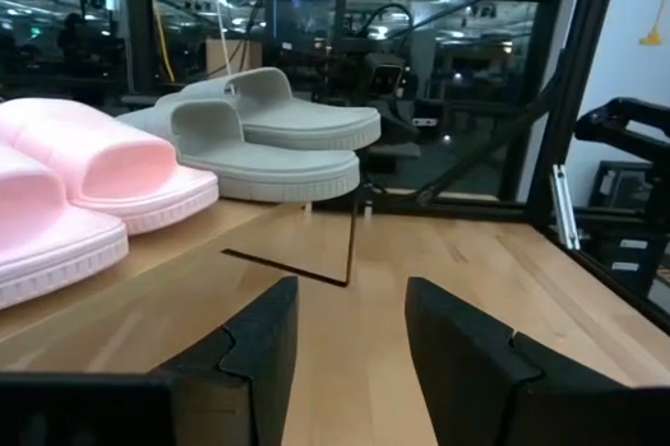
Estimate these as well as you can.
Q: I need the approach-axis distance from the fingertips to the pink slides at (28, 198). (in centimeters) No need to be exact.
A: ~7 centimeters.
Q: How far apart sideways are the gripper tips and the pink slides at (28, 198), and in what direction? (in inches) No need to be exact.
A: 5 inches left.
